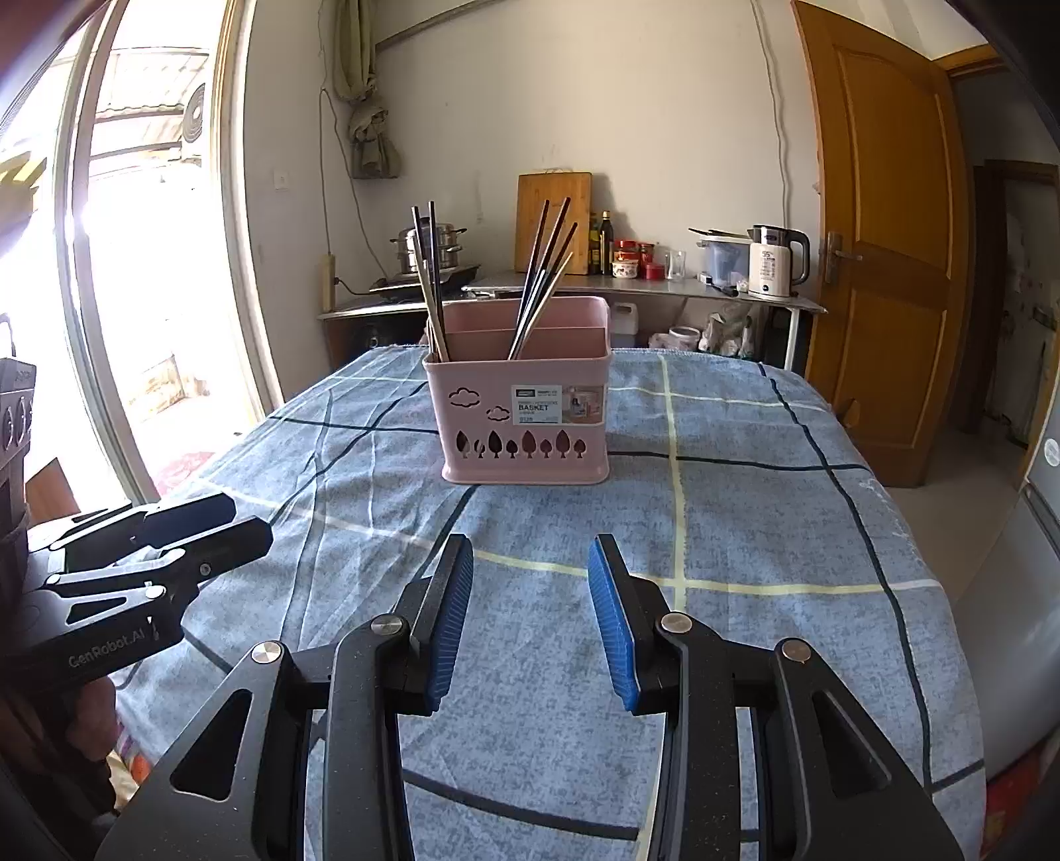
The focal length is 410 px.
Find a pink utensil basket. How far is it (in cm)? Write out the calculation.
Location: (524, 418)
Opposite edges: (430, 390), (606, 390)
Span in pixels = 606 - 430 = 176 px
True span: about 13.6 cm
Distance from the camera = focal length * true span / span in pixels = 410 * 13.6 / 176 = 31.7 cm
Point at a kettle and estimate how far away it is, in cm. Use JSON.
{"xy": [776, 262], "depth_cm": 97.0}
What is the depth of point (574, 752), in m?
0.15
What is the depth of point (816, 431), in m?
0.37
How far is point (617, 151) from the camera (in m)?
1.28
